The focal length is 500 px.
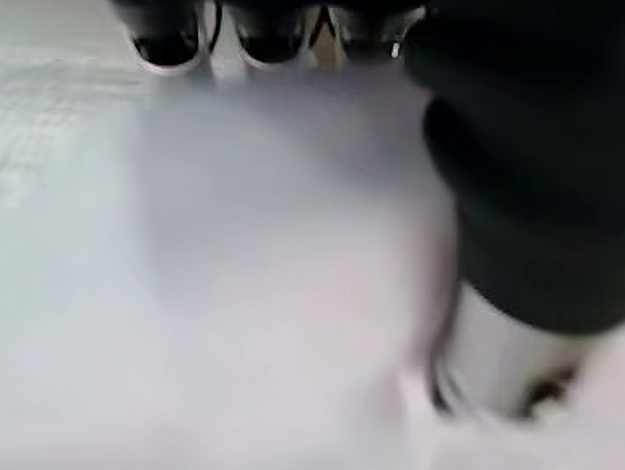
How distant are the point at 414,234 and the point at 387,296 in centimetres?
1.3

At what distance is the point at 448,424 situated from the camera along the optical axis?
10.9 centimetres

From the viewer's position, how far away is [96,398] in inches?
3.77

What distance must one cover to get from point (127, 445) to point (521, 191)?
3.53 inches

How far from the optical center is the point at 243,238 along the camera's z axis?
92mm

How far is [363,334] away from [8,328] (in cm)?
6.5

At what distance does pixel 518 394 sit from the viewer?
0.314 ft

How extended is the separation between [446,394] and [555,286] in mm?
46

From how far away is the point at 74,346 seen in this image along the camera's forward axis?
0.092m

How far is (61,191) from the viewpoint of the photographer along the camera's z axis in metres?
0.093

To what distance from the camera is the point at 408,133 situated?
0.299ft

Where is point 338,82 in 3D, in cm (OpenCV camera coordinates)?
(0.5, -2.7, 9.7)

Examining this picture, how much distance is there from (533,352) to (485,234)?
28 millimetres

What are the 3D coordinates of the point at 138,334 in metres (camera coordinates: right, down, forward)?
(-0.032, 0.019, 0.093)

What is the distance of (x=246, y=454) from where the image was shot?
104 mm

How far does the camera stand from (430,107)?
76 millimetres

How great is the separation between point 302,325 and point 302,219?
0.065 feet

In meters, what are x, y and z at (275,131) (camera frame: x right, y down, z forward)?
(-0.006, -0.018, 0.095)
